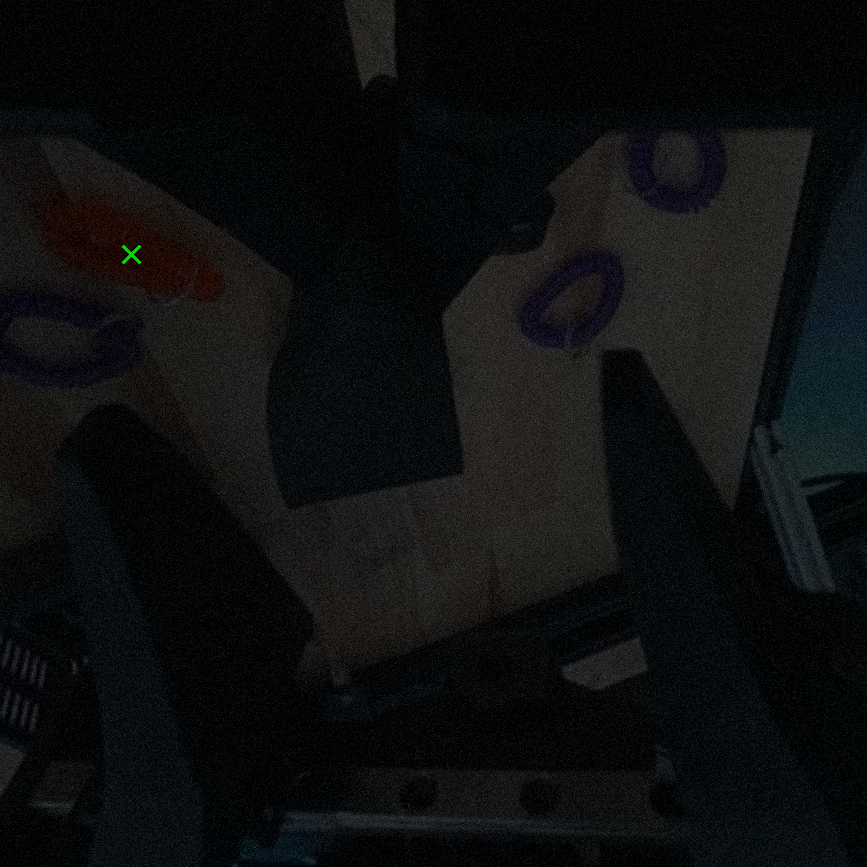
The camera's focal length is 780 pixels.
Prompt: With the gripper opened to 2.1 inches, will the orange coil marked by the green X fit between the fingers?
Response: Yes.

